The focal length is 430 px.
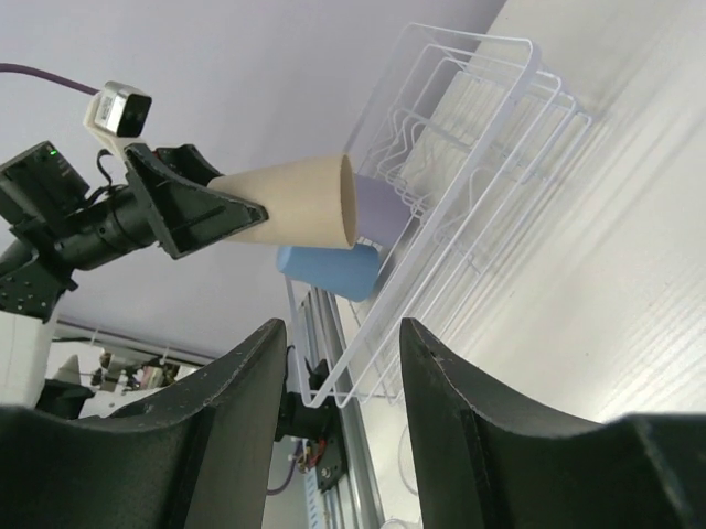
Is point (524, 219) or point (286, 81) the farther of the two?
point (286, 81)

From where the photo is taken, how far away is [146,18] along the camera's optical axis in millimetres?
581

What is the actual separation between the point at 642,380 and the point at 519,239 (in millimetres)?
177

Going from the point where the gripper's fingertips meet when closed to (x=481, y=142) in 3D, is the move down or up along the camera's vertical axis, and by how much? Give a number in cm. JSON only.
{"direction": "up", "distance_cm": 11.9}

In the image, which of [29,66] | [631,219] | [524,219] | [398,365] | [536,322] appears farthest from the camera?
[29,66]

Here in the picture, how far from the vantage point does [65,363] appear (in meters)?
0.832

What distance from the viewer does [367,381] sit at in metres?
0.596

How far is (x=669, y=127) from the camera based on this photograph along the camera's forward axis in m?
0.325

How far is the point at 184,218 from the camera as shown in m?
0.365

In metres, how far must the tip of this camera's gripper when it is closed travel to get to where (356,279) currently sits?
0.456

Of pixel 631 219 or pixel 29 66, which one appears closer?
pixel 631 219

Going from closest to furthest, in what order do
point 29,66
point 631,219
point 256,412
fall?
point 256,412 < point 631,219 < point 29,66

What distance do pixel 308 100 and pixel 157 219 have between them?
404mm

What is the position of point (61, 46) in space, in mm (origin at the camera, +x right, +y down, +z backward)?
(-400, -304, -586)

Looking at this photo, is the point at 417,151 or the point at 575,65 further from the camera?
the point at 417,151

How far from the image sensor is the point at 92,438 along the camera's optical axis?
42 mm

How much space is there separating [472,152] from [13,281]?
0.426 m

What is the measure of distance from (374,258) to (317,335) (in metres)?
0.244

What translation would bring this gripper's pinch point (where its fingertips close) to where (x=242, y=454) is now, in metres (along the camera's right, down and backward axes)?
(-0.019, 0.018, 0.062)

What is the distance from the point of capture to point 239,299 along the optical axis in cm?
88.5

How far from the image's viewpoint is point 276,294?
35.16 inches

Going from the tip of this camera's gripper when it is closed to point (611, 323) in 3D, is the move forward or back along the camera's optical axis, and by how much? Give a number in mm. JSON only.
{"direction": "forward", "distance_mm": 169}

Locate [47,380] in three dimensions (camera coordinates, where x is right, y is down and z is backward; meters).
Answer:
(-0.401, 0.148, -0.562)

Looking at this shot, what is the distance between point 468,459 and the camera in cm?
6.7

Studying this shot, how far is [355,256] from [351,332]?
0.138 m

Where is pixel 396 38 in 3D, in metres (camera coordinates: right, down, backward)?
(0.066, -0.347, -0.646)

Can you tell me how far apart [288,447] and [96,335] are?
1.489 feet
